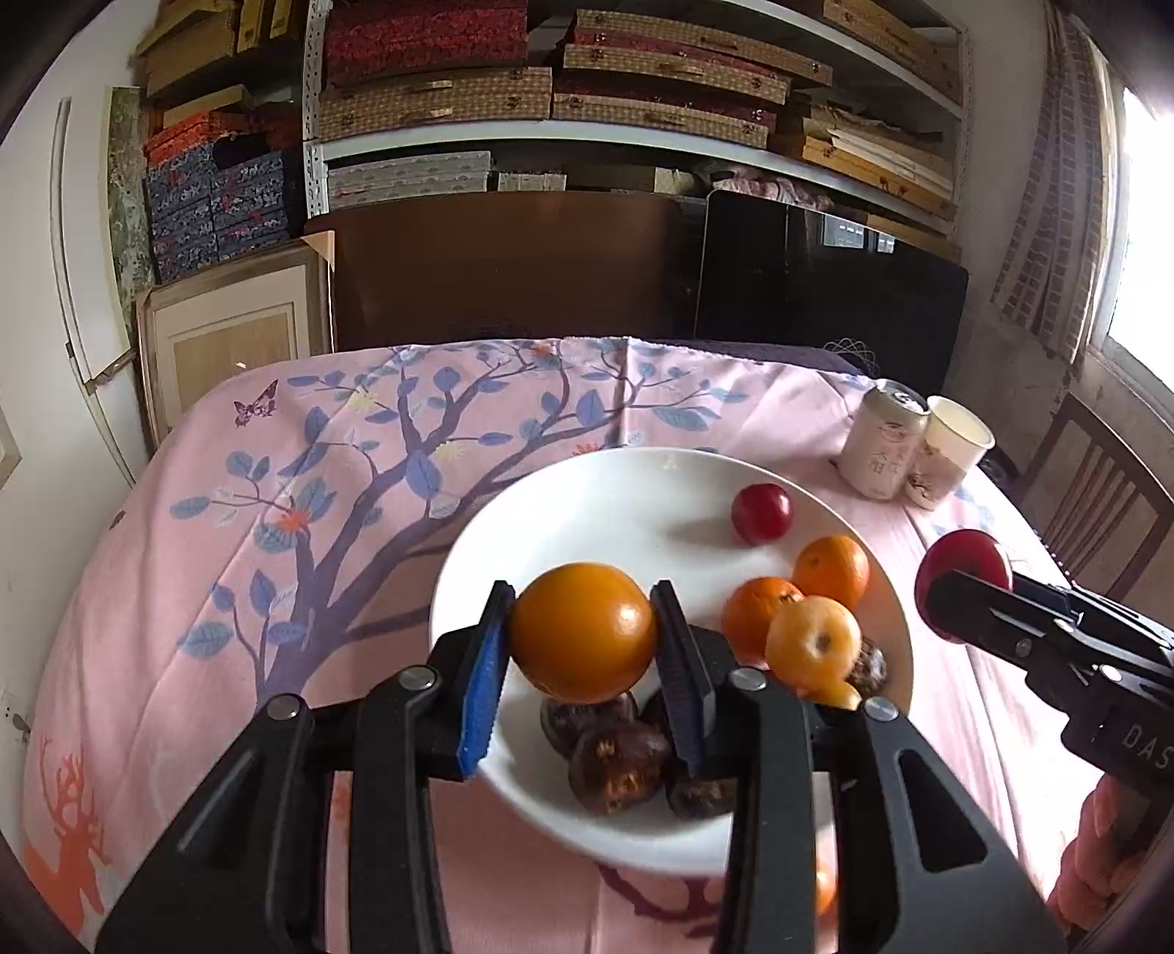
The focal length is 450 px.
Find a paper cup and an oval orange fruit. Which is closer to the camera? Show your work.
Paper cup: pixel (955, 442), depth ≈ 27.3 cm
Oval orange fruit: pixel (580, 624), depth ≈ 10.1 cm
Compare the depths: 10.1 < 27.3
Closer: oval orange fruit
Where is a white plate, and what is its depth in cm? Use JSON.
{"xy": [650, 511], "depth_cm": 29.3}
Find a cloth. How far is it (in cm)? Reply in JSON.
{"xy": [275, 551], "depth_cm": 25.3}
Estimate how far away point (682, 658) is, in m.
0.088
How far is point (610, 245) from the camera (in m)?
0.947
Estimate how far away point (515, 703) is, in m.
0.191
